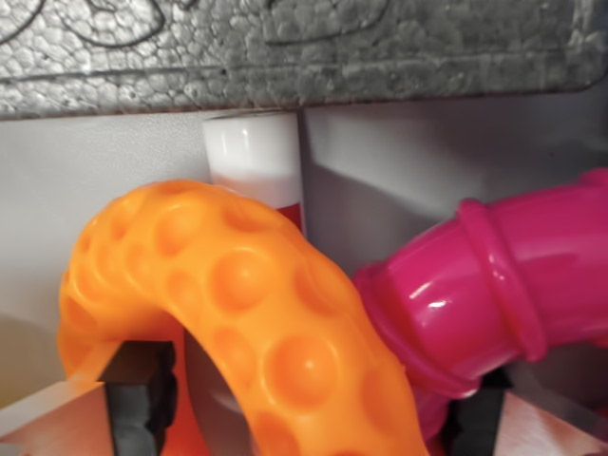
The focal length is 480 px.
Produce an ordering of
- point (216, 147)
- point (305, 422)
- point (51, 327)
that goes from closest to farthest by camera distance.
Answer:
point (305, 422)
point (216, 147)
point (51, 327)

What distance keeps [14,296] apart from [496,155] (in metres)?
0.114

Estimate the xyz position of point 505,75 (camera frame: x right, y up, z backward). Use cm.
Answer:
(2.8, 2.3, -7.1)

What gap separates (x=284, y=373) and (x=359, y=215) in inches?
2.00

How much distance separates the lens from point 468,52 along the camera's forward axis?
0.235ft

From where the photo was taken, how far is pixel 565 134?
0.102 m

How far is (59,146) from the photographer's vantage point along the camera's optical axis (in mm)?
104

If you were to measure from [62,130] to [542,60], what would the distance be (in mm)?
92

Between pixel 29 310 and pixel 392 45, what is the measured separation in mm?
101

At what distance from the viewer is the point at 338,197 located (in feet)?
0.349

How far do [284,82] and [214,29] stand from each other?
0.013 meters

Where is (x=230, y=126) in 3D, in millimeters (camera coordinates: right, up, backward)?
(-15, 19, -90)

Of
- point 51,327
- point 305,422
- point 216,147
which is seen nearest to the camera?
point 305,422

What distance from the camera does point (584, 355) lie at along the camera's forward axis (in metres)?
0.116

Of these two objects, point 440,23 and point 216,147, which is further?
point 216,147

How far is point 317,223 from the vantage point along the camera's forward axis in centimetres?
10.8

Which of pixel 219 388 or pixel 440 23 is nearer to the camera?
pixel 440 23

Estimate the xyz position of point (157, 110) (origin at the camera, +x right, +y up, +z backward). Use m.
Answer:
(-0.025, 0.019, -0.076)

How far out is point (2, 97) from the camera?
78mm

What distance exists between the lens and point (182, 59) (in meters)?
0.075

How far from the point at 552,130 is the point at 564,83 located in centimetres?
3.3

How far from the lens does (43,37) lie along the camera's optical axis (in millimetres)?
75

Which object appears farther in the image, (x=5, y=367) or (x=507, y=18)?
(x=5, y=367)
